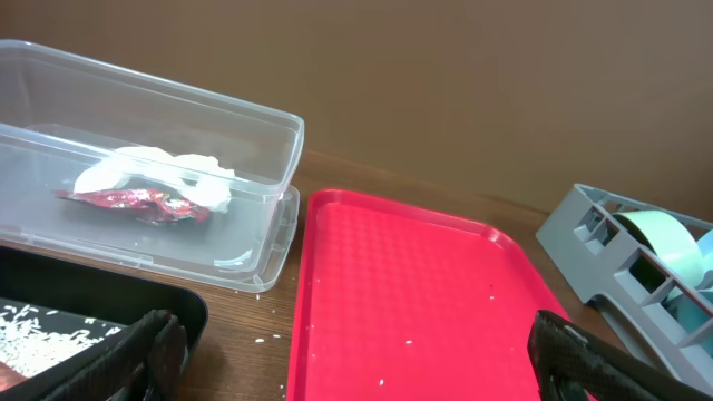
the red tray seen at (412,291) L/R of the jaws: Right.
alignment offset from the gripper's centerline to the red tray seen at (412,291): Right by 0.058 m and down by 0.177 m.
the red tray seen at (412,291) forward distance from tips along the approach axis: 0.226 m.
